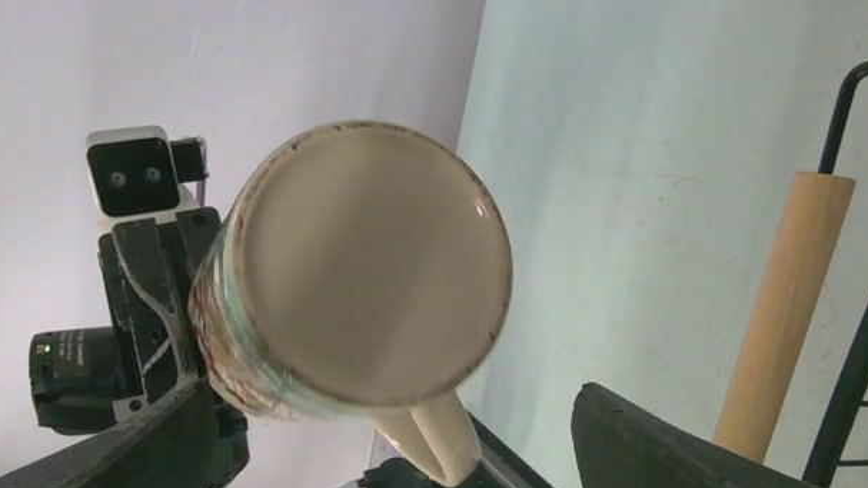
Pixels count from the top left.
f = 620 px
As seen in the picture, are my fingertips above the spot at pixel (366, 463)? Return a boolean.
True.
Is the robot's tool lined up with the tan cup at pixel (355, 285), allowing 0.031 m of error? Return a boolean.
true
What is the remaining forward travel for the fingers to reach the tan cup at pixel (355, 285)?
0.8 in in the pointing direction.
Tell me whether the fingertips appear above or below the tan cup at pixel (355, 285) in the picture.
The fingertips appear below the tan cup at pixel (355, 285) in the picture.
